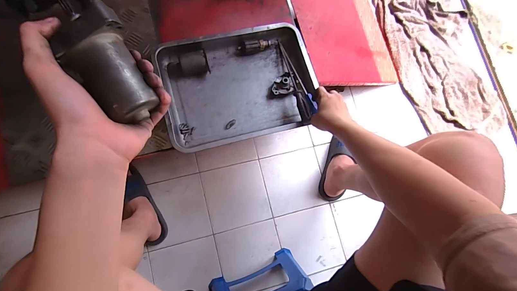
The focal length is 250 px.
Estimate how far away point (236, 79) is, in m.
0.60
